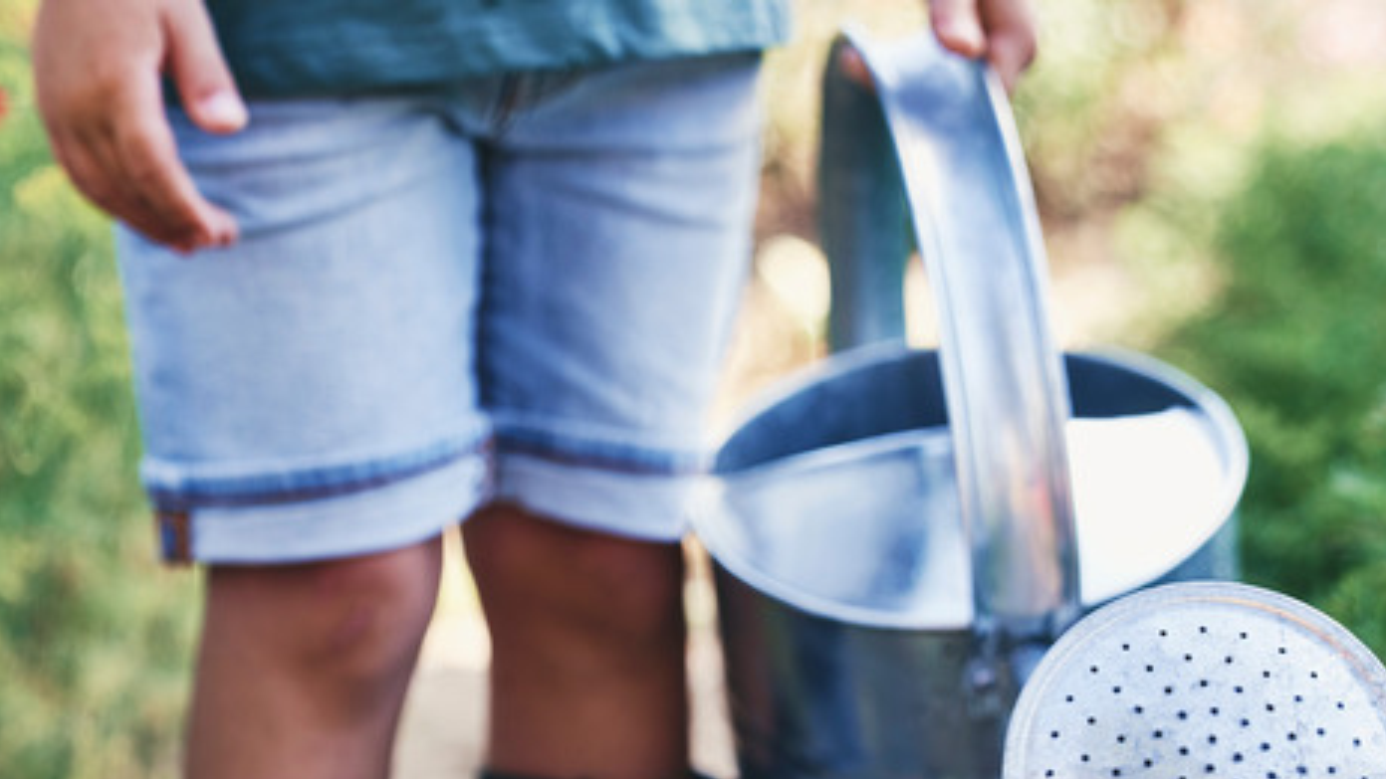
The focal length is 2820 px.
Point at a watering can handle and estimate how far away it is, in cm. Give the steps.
Location: (975, 296)
Opposite edges: (885, 46), (1052, 637)
Apparent size = sqrt((1052 - 885)^2 + (637 - 46)^2) = 614 px
Physical size: about 22.6 cm
Distance = focal length * physical size / apparent size = 2820 * 22.6 / 614 = 103.8 cm
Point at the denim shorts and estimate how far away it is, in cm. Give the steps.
Location: (449, 311)
Opposite edges: (150, 431), (754, 186)
Apparent size = sqrt((754 - 150)^2 + (431 - 186)^2) = 652 px
Physical size: about 25.6 cm
Distance = focal length * physical size / apparent size = 2820 * 25.6 / 652 = 110.7 cm
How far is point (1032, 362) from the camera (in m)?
1.019
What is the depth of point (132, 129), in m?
0.988
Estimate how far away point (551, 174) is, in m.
1.140
